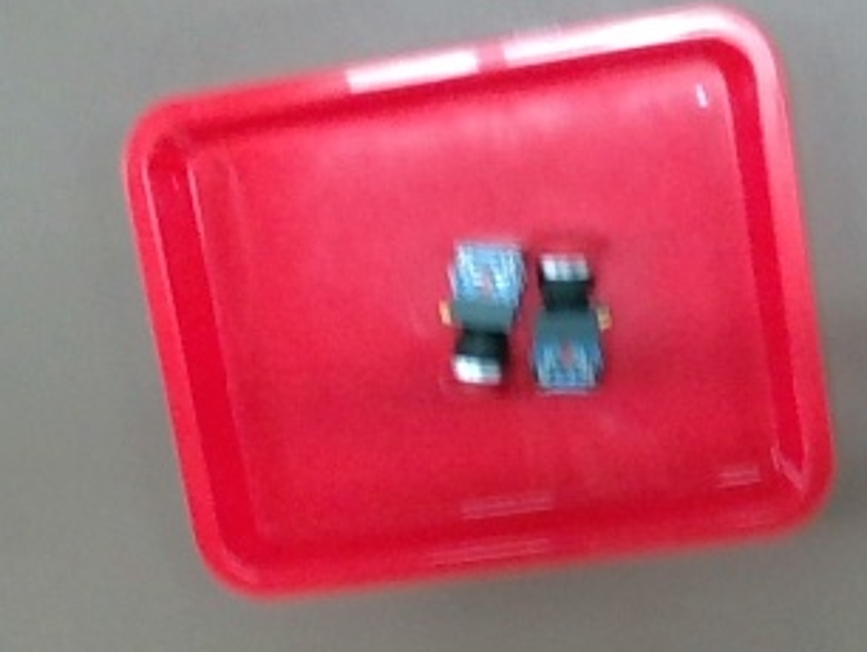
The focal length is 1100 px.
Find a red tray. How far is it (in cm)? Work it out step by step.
Position in the image: (304, 205)
Edge pixels: (164, 359), (805, 258)
Span in pixels = √((805 − 164)² + (359 − 258)²) = 649 px
Actual span ≈ 33.1 cm
Depth = focal length × actual span ÷ span in pixels = 1100 × 33.1 ÷ 649 = 56.1 cm
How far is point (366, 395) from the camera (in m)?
0.59
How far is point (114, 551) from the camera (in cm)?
61.6
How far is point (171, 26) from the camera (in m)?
0.58
